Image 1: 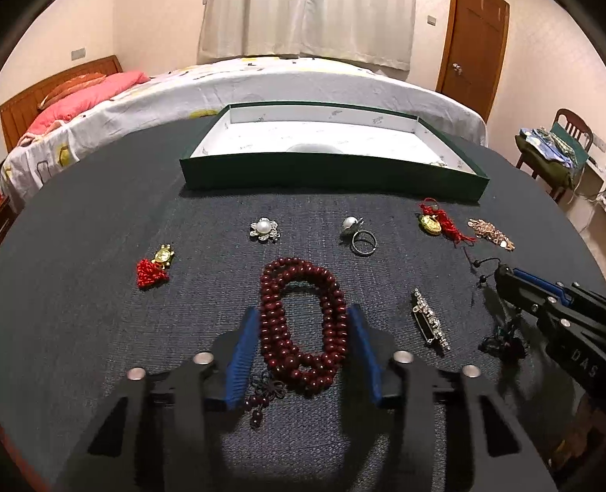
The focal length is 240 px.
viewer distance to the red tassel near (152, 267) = 5.2 in
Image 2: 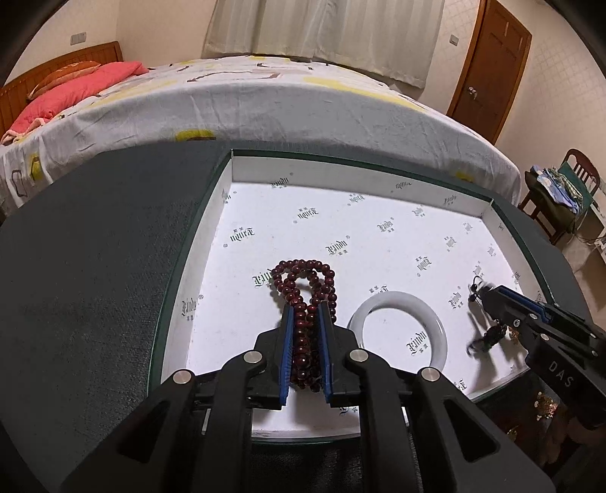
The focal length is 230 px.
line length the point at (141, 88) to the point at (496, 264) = 30.6 in
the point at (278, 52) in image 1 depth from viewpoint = 52.2 in
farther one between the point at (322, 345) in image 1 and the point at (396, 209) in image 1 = The point at (396, 209) in image 1
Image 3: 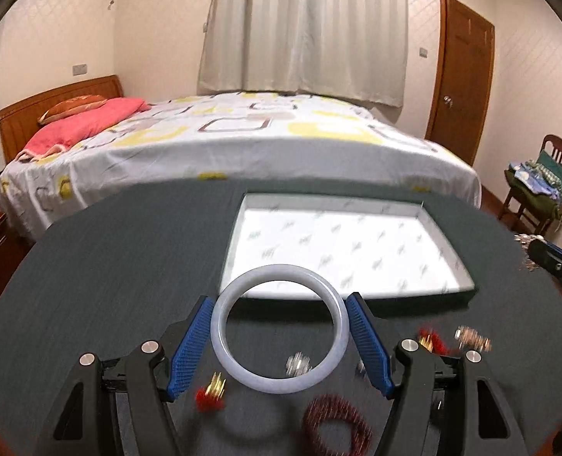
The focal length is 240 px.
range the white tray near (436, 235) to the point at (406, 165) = 11.6 in
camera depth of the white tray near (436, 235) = 13.3 in
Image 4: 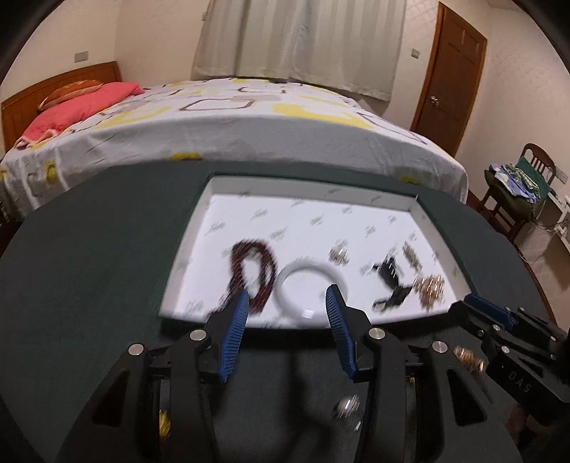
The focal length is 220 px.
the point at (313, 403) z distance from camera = 5.1 in
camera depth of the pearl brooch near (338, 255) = 9.6 in
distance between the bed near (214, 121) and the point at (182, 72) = 62.4 in
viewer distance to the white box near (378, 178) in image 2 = 8.6 in
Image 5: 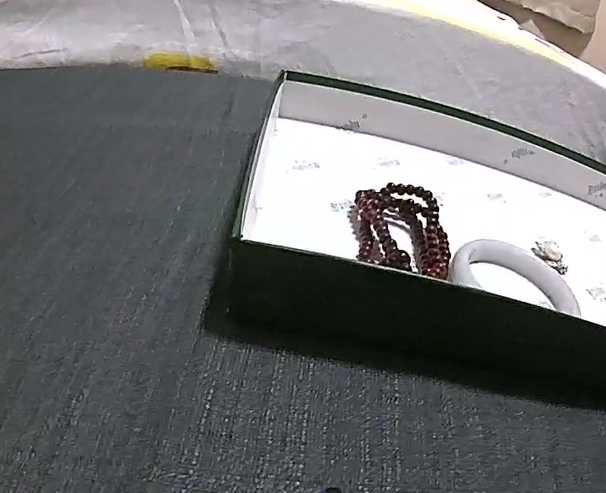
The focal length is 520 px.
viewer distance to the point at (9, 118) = 12.9 in
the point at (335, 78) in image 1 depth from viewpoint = 18.3 in
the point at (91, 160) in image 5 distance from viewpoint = 10.8 in
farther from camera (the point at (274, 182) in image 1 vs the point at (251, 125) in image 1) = The point at (251, 125) in image 1
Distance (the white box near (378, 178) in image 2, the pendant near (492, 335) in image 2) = 7.1 in
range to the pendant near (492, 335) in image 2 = 5.1 in
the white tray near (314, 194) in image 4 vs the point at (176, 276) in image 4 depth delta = 5.2 in
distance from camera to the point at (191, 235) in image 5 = 8.8 in
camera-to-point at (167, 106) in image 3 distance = 50.7 in
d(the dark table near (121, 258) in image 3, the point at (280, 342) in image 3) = 10.2 in
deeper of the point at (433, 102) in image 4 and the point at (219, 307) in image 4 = The point at (433, 102) in image 4
